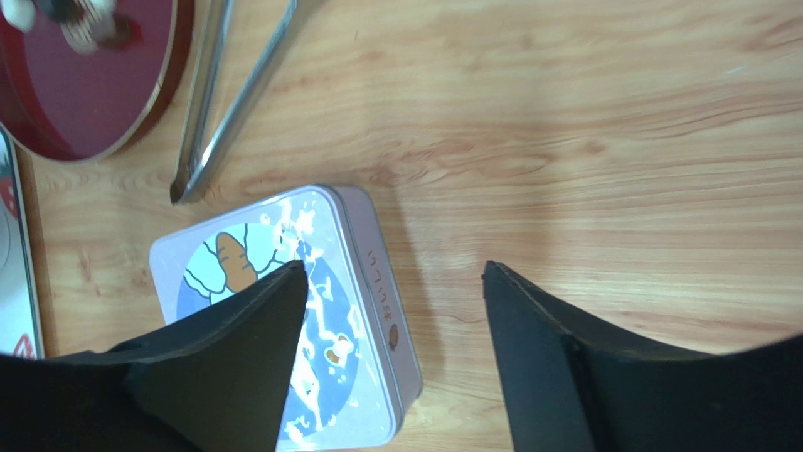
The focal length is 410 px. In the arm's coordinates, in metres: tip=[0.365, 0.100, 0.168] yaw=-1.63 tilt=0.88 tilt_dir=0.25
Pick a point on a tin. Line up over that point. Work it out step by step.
Tin: pixel (313, 225)
Where the gripper would land: (470, 235)
Gap right in the image ≈ -0.095 m
Gap up in the image ≈ 0.009 m
Image right, in the arm's axes = (cos(yaw), sin(yaw)) = (cos(-1.63), sin(-1.63)) = (-0.059, -0.998)
Image up, in the arm's axes = (-sin(yaw), cos(yaw)) = (0.998, -0.059)
Move = gap right · image right + gap up · image up = -0.095 · (-0.059, -0.998) + 0.009 · (0.998, -0.059) = (0.015, 0.094) m
Target = tip + move = (0.365, 0.100) + (0.015, 0.094) = (0.380, 0.194) m
Length of the move = √(0.015² + 0.094²) = 0.095 m
Already lined up (within 0.02 m)? 0.095 ≥ 0.02, so no
